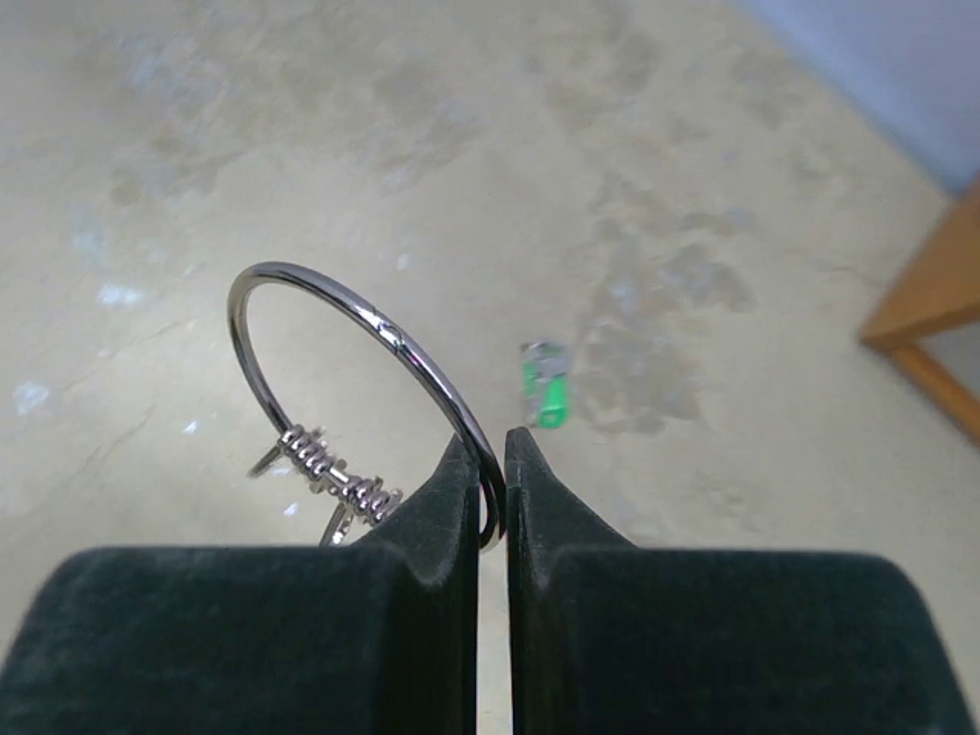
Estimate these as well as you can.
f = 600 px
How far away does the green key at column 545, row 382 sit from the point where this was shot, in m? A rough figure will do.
0.36
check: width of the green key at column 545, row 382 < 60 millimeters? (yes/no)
Yes
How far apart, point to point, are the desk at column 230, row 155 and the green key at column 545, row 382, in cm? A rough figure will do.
24
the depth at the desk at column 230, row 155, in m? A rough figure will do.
0.36
